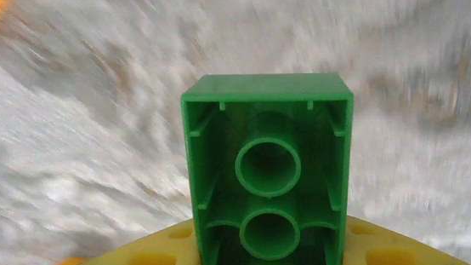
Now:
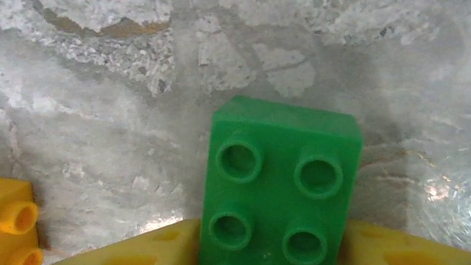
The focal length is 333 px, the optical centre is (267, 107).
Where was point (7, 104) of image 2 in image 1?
[117, 226]
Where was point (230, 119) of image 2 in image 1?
moved
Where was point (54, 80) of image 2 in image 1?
[142, 217]
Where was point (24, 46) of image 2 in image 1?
[130, 200]
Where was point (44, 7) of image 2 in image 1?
[142, 184]
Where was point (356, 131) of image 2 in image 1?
moved
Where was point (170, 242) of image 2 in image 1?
on the gripper
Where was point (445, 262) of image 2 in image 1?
on the gripper
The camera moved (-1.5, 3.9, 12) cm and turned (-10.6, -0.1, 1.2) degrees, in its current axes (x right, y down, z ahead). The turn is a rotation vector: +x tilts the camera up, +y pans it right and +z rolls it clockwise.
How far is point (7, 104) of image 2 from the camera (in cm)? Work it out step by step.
In image 1: (117, 226)
Lens distortion: small
Without the rotation = (117, 226) rotated by (10.6, 0.1, -1.2) degrees = (127, 163)
Disparity in x = 127 − 7 = 120 px
Pixels from centre = 127 − 267 = -140 px
Depth = (focal length × move right − pixels from centre × move ahead) / disparity = (333 × (-1.5) − (-140) × 12) / 120 = (-499.5 − (-1680)) / 120 = 1180.5 / 120 = 9.8 cm
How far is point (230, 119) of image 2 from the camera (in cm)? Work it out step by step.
In image 1: it moved, so can't triangulate
Estimated depth ≈ 6.9 cm
